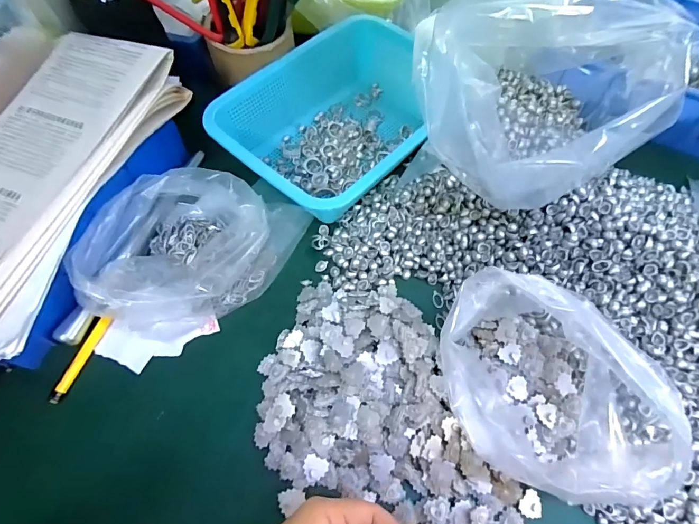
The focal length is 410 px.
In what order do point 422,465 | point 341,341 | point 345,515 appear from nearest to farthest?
point 345,515 < point 422,465 < point 341,341

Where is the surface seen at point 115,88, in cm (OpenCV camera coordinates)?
(-19.8, -14.9, 36.9)

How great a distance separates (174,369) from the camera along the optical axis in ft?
1.27

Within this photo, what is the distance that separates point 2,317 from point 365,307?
0.27 m

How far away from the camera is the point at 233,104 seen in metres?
0.45

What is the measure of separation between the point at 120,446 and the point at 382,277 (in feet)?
0.88

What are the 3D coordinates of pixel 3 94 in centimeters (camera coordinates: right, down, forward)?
(-31.5, -15.5, 40.5)

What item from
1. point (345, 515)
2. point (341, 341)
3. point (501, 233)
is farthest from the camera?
point (501, 233)

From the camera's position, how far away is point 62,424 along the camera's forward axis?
368 millimetres

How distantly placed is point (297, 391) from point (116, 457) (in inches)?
6.18

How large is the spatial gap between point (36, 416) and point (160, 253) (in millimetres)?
167

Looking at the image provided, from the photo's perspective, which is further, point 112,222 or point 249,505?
point 112,222

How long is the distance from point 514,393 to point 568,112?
1.032 ft

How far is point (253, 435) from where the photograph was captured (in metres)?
0.35

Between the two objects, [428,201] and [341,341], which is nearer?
[341,341]

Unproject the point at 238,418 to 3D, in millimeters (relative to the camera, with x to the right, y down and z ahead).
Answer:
(-93, 134, 361)

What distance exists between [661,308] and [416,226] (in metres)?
0.23

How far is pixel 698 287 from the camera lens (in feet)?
1.10

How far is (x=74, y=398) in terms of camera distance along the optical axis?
0.38m

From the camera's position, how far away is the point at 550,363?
340 mm

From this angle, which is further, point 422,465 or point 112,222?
point 112,222

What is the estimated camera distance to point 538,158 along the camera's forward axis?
393 millimetres

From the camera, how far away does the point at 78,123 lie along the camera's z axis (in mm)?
359
